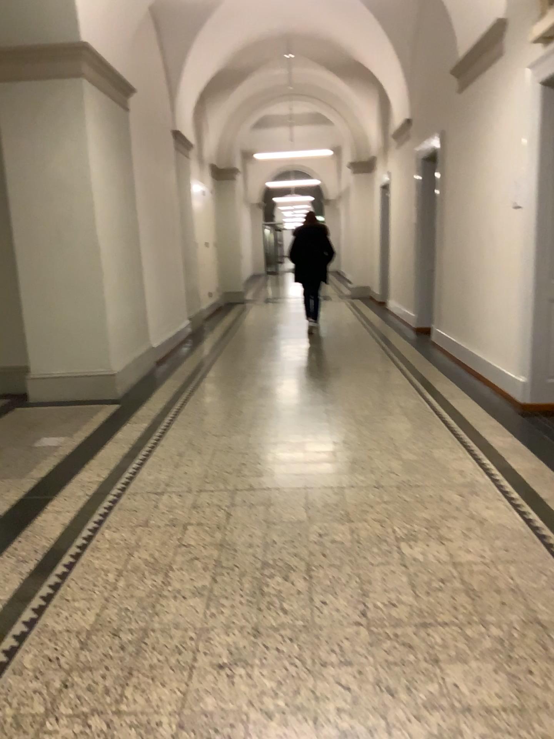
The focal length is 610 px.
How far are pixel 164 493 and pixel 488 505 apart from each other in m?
1.74

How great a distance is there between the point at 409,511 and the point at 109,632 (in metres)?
1.57

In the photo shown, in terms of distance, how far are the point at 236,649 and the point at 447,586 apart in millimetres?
885

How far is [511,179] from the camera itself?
16.4ft

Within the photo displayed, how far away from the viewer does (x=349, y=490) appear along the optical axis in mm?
3373

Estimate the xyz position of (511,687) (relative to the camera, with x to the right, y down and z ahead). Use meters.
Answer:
(0.72, 1.00, 1.87)

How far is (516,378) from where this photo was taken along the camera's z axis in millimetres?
4898

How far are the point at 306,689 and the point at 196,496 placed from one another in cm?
159

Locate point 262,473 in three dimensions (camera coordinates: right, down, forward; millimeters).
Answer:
(-79, 674, 3670)

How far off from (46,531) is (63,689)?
1218mm

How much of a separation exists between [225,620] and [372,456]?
1873mm

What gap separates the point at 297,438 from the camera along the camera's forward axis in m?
4.28

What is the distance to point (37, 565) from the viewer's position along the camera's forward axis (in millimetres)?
2701

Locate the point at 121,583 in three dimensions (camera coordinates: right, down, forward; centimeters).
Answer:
(-64, 92, 254)

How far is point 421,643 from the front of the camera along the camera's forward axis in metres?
2.09

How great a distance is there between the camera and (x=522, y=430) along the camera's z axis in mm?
4270

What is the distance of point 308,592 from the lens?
2420 millimetres

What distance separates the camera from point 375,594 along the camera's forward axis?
2.38 metres
